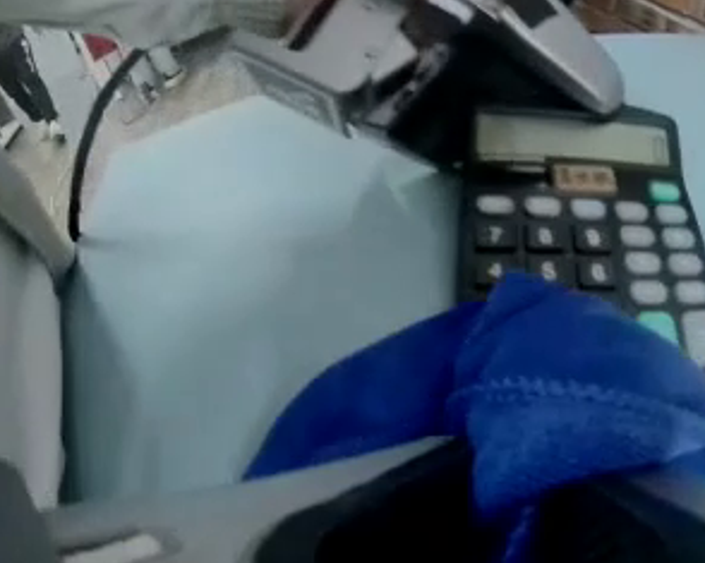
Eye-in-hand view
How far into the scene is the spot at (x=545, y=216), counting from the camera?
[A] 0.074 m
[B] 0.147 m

B

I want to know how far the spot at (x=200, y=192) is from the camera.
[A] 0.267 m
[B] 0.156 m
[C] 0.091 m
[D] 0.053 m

A

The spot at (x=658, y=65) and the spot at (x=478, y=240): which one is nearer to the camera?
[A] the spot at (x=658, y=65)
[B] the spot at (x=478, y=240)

B

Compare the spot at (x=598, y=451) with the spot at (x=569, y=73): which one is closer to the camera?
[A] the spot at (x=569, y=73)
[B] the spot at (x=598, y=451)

B

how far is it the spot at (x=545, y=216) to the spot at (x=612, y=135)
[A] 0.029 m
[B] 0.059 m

B

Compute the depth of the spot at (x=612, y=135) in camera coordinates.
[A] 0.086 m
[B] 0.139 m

B

